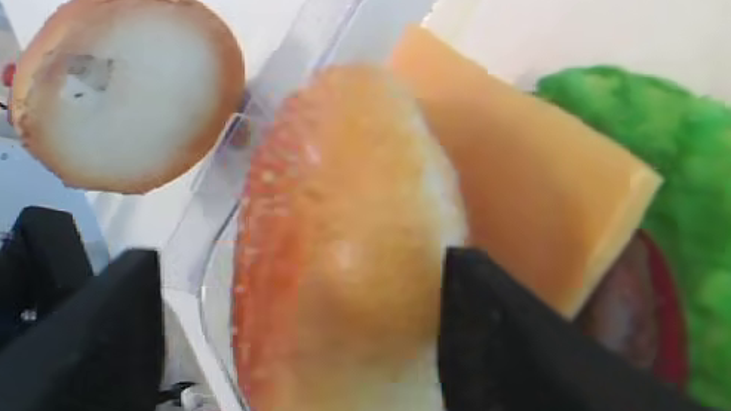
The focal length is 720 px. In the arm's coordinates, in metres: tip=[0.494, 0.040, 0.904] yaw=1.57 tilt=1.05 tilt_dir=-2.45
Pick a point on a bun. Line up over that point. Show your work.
Bun: pixel (343, 273)
Going straight down, the gripper lands at: (309, 296)
Offset right in the picture ≈ 0.005 m
Offset up in the picture ≈ 0.003 m
Picture right, in the arm's axes = (cos(yaw), sin(yaw)) = (cos(1.57), sin(1.57)) = (0.001, 1.000)
Picture up, in the arm's axes = (-sin(yaw), cos(yaw)) = (-1.000, 0.001)
Move = offset right × picture right + offset up × picture up = 0.005 × (0.001, 1.000) + 0.003 × (-1.000, 0.001) = (-0.003, 0.005) m
Target = tip + move = (0.494, 0.040) + (-0.003, 0.005) = (0.491, 0.045) m
Distance to move = √((-0.003)² + 0.005²) = 0.006 m
Already lined up (within 0.02 m)? 0.006 < 0.02, so yes
